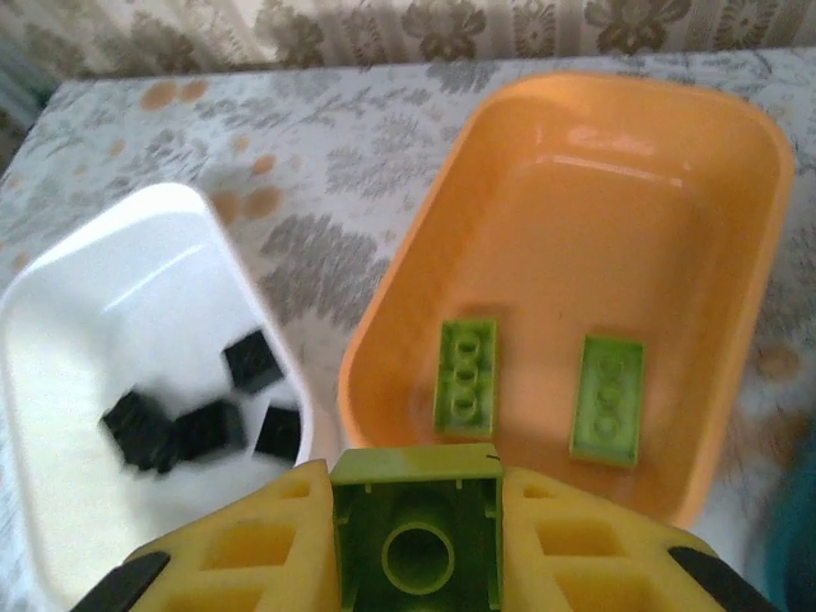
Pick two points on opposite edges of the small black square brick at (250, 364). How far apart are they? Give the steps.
True size ≈ 3.4 cm
Edges: (238, 340), (262, 388)
Size in the image = √((262 - 238)² + (388 - 340)²) = 54 px
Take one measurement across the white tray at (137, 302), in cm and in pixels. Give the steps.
True size ≈ 16.4 cm
Edges: (12, 449), (266, 310)
Size in the image = √((266 - 12)² + (449 - 310)²) = 290 px
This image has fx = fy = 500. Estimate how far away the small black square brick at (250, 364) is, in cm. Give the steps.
Distance from the camera = focal length · true size / size in the image = 500 · 3.4 / 54 = 31.5 cm
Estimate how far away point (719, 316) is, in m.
0.237
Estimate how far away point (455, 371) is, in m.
0.270
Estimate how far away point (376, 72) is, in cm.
42.2
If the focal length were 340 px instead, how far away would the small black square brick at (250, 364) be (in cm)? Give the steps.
Distance from the camera = focal length · true size / size in the image = 340 · 3.4 / 54 = 21.4 cm
